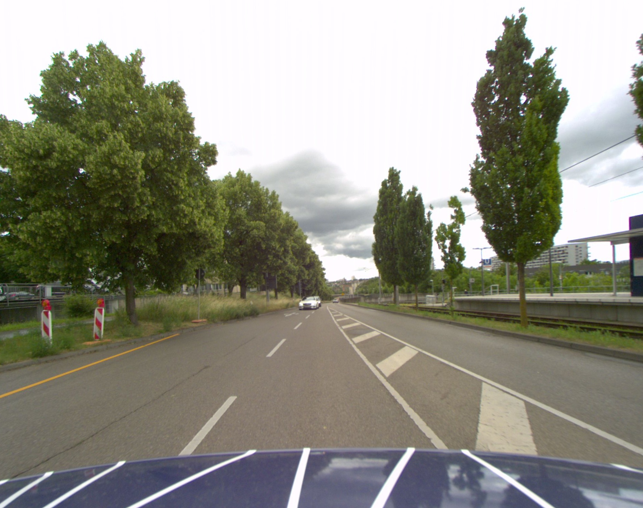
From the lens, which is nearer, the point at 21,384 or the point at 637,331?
the point at 21,384

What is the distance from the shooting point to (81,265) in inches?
421

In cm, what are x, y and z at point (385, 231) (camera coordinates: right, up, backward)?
(540, 180, -2721)

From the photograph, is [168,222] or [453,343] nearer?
[453,343]

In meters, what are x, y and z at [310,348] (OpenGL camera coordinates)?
(-0.35, -2.90, -9.16)

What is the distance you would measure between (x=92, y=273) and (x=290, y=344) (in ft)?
28.5

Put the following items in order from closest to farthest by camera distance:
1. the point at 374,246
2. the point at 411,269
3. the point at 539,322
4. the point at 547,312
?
the point at 539,322 < the point at 547,312 < the point at 411,269 < the point at 374,246

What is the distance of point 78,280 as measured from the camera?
10.7 metres

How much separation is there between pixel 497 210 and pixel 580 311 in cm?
915

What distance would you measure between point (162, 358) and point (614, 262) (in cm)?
2083

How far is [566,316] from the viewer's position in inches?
653

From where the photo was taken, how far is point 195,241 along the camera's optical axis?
12.6 metres

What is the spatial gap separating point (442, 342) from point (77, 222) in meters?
12.6

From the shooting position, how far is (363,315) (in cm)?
2292

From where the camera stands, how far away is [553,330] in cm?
1363

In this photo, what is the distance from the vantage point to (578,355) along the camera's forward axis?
285 inches

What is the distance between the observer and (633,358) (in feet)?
21.3

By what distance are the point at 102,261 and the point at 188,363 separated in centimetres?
593

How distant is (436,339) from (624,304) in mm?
8880

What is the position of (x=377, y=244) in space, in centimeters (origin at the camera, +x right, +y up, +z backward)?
(496, 70, -2826)

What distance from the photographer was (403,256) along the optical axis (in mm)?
22028

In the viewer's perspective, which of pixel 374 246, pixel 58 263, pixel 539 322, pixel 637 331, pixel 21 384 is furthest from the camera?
pixel 374 246

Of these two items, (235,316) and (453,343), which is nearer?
(453,343)
